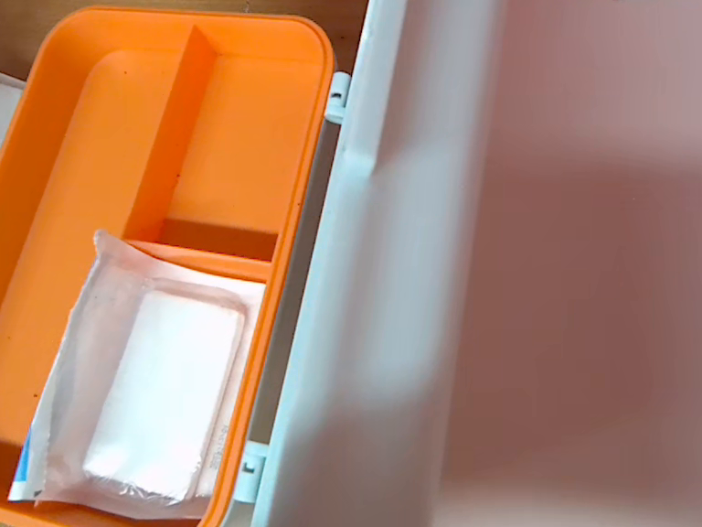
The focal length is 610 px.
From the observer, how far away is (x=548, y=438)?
183 millimetres

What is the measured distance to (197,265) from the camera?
282 mm

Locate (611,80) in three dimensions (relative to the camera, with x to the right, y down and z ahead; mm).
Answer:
(93, -61, 207)

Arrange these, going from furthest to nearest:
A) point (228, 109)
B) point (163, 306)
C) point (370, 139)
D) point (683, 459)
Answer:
point (228, 109) → point (163, 306) → point (683, 459) → point (370, 139)

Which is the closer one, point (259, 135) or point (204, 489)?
point (204, 489)

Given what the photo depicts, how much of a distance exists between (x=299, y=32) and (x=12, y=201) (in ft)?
0.537

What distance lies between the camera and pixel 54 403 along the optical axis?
256mm

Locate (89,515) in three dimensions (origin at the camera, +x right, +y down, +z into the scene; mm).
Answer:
(-100, 91, 262)

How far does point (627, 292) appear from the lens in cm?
18.7

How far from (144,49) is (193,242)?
107 millimetres

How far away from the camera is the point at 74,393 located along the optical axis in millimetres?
263

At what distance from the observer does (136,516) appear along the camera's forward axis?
0.264 meters

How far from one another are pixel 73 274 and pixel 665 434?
0.879 feet

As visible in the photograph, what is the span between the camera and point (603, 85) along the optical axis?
0.207 metres

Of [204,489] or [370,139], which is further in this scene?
[204,489]

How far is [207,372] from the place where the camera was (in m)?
0.267

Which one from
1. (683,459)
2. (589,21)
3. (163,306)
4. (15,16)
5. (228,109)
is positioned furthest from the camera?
(15,16)

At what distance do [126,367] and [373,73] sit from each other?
194mm

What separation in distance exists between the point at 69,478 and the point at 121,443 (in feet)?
0.069

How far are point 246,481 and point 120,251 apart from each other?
104 millimetres

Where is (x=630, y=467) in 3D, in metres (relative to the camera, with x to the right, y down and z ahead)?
(0.082, 0.055, 0.174)

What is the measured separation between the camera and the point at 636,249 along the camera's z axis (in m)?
0.189

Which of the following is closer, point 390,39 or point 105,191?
point 390,39
